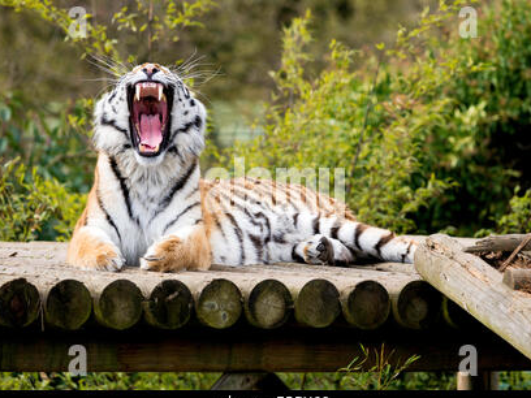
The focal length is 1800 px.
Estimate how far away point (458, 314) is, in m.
6.355
